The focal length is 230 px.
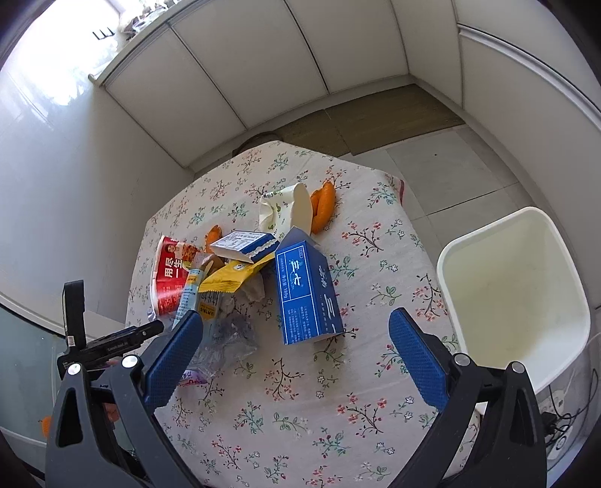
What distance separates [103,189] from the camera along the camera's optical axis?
57.6 cm

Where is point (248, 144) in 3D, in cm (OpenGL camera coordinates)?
(-22.9, 49.9, -102.0)

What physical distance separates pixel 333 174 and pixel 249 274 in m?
0.224

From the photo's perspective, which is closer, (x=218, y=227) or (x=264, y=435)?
(x=264, y=435)

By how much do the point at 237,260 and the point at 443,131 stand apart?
0.809 meters

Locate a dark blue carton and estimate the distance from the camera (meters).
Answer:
(305, 297), 0.230 meters

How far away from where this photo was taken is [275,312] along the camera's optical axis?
0.297m

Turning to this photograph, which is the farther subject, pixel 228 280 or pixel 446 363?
pixel 228 280

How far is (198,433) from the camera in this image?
0.804ft

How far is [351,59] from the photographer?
0.691 meters

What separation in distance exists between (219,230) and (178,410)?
1.085 ft

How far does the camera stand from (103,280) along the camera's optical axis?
51.7 cm

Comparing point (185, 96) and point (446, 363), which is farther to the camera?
point (185, 96)

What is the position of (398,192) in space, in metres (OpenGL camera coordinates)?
(0.187, 0.102, -0.386)

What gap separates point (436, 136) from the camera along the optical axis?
0.631 meters

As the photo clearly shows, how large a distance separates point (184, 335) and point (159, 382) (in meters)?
0.027

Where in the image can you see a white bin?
[515,297]

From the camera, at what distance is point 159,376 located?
0.213 feet

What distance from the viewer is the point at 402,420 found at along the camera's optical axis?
0.175m
